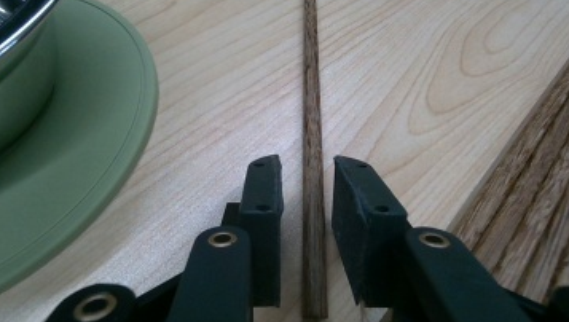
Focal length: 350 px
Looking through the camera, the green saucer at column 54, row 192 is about 4.2 inches away.
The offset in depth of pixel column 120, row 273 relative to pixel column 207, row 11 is -2.7 inches.
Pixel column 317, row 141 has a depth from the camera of 5.1 inches.
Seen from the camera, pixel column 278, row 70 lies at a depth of 5.9 inches.
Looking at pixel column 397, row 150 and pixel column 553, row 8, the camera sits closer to pixel column 397, row 150.
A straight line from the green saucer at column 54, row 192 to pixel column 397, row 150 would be 4.7 inches long.
